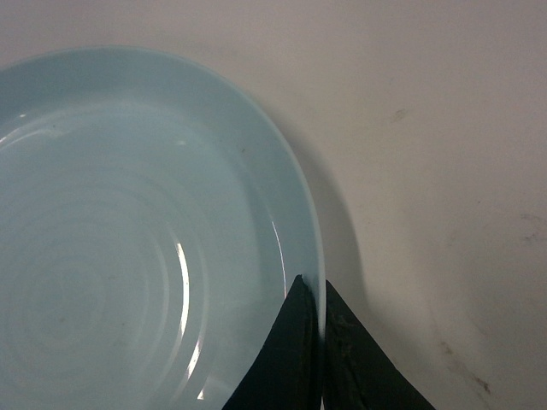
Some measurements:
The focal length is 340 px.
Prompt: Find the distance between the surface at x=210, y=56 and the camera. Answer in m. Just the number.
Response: 0.139

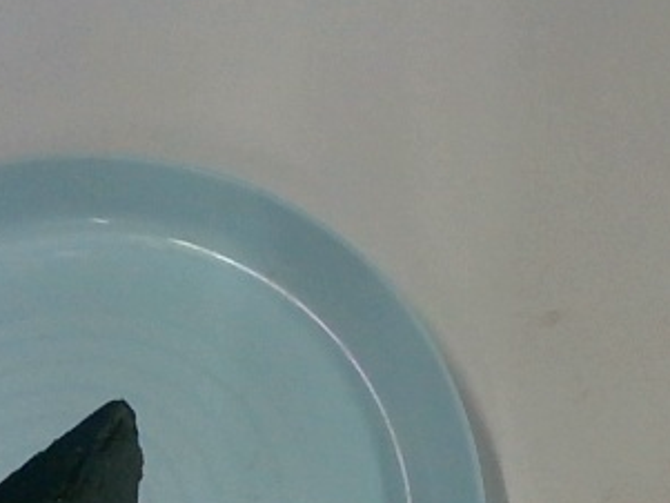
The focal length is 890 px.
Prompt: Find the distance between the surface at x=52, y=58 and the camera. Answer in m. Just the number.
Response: 0.272

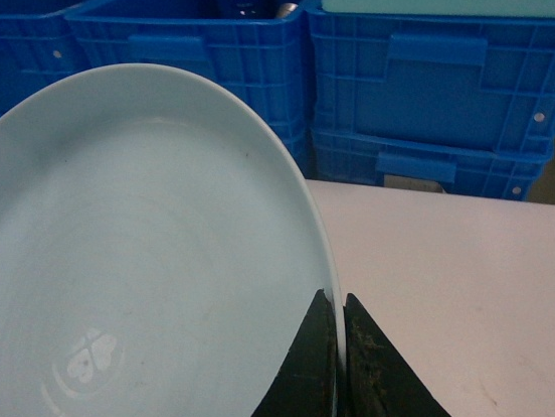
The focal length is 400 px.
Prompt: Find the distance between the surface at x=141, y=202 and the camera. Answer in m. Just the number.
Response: 0.138

